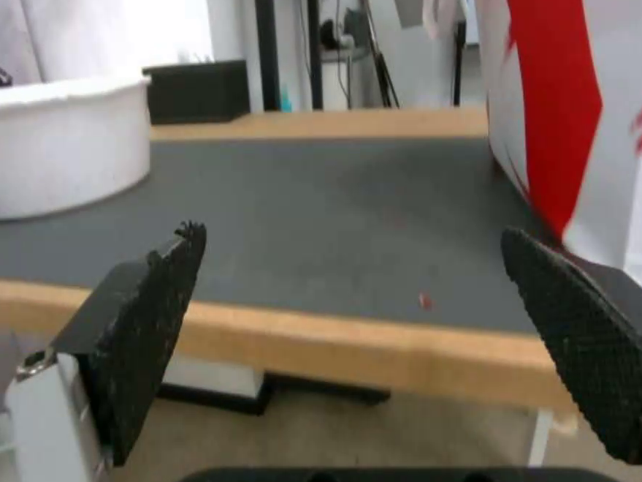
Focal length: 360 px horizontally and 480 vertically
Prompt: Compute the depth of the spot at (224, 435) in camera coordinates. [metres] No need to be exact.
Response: 1.16m

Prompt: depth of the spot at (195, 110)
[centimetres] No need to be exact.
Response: 80cm

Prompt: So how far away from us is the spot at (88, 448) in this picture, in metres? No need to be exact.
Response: 0.07m

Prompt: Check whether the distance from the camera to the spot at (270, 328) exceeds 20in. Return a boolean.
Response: false

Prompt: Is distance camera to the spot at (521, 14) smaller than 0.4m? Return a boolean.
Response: true

